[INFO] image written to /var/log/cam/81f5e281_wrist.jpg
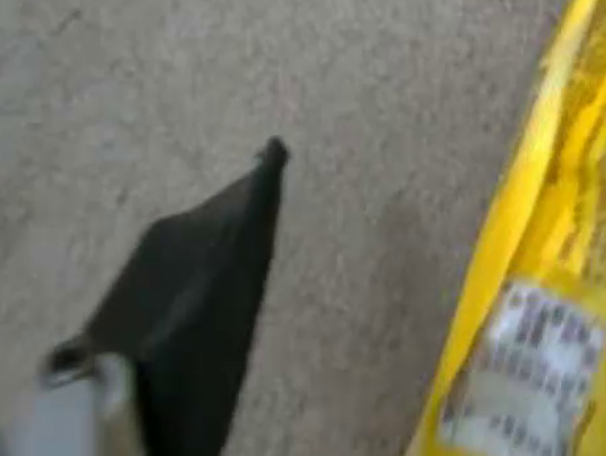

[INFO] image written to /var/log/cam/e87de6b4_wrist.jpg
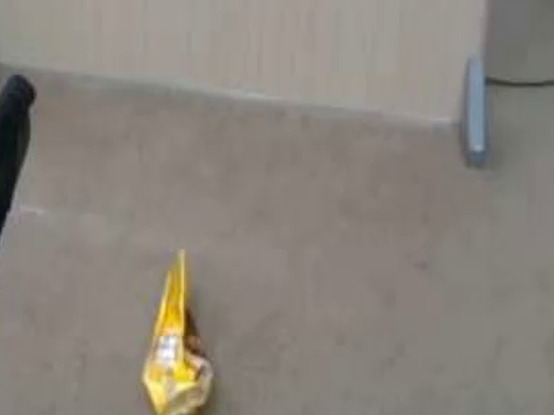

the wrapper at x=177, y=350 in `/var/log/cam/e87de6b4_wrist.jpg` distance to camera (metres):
0.734
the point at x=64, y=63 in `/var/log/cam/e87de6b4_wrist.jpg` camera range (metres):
1.301
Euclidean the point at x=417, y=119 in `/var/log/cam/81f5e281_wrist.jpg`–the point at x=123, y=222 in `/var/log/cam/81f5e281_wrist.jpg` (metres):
0.083
